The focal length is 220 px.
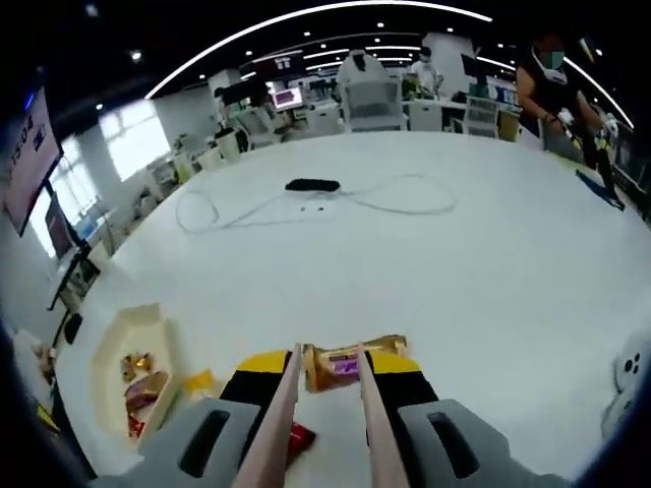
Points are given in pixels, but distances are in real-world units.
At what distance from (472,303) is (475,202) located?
0.689 feet

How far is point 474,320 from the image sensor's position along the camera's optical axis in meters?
0.163

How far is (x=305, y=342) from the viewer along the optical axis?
185mm

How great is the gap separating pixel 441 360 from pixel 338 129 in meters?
2.554

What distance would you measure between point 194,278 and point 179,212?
352 mm

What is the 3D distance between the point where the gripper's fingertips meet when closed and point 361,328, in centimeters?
6.3

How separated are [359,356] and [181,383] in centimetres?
19.6

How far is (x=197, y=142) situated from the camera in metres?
2.793

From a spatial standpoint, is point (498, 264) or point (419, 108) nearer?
point (498, 264)

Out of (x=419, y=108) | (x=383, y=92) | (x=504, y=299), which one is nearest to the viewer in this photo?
(x=504, y=299)

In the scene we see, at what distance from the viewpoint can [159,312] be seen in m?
0.203

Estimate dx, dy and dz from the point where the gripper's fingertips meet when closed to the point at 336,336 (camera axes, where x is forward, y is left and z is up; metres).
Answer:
(0.058, 0.005, -0.021)

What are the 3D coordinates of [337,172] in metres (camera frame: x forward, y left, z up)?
(0.462, -0.019, 0.180)

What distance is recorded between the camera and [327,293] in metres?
0.223

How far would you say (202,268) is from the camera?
29.2 cm

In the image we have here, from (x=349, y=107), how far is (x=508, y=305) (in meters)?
1.631

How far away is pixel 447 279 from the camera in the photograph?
0.206 metres

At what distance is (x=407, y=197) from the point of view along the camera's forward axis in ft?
1.101

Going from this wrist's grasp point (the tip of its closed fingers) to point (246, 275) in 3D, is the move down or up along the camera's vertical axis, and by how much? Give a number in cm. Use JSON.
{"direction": "up", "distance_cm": 2.6}

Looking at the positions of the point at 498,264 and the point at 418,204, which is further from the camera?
the point at 418,204

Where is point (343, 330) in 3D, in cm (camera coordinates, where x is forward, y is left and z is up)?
(18.8, -1.3, -7.2)

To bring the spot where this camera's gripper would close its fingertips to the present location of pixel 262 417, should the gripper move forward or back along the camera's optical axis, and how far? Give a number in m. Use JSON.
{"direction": "back", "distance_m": 0.076}

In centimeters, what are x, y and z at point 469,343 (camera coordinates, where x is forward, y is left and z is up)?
(14.9, -12.5, -8.1)

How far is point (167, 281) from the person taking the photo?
0.943 ft

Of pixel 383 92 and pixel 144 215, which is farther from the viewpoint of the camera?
pixel 144 215

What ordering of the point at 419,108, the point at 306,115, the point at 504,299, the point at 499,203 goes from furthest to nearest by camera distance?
the point at 306,115 → the point at 419,108 → the point at 499,203 → the point at 504,299

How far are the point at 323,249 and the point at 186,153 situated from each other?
3802 mm
